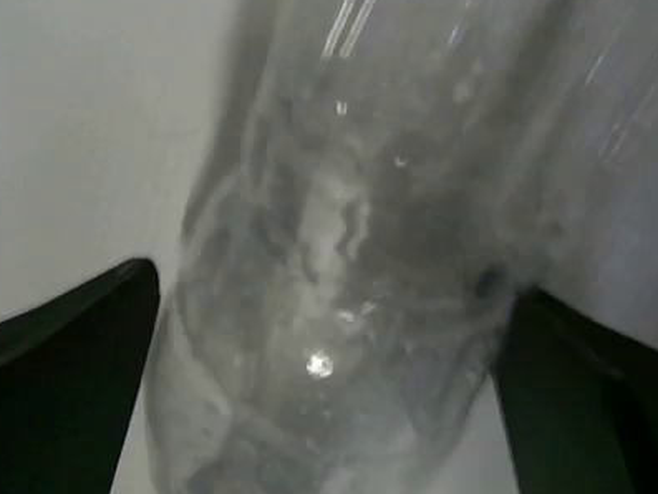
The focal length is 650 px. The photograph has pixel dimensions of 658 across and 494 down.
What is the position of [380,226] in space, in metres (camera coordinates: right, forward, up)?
(0.011, 0.140, 0.005)

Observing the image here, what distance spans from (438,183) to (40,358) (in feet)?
0.272

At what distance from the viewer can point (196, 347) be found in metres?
0.162

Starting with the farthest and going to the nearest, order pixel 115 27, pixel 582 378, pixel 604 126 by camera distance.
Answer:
pixel 115 27 > pixel 604 126 > pixel 582 378

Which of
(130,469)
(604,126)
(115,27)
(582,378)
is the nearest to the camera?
(582,378)

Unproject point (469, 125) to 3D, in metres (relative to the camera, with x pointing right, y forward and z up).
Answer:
(0.029, 0.133, 0.025)

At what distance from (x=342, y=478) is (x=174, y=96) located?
99mm

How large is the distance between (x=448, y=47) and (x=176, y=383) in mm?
105

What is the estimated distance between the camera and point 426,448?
0.157m

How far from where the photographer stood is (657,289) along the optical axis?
0.143m

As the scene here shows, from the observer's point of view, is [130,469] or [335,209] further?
[130,469]

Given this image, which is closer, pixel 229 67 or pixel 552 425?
pixel 552 425

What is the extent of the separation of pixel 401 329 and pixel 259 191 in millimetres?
44

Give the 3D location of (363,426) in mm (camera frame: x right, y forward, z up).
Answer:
(8, 150, -41)

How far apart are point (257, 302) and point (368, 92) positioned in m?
0.054

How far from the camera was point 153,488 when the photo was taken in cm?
19.5

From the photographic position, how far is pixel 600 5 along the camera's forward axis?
12.2cm

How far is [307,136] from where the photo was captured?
5.54 inches

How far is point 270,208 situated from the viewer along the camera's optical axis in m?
0.146

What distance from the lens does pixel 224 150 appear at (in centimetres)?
15.7

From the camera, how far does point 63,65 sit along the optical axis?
6.28 inches

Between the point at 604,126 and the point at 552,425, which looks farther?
the point at 604,126

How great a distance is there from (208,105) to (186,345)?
0.194ft
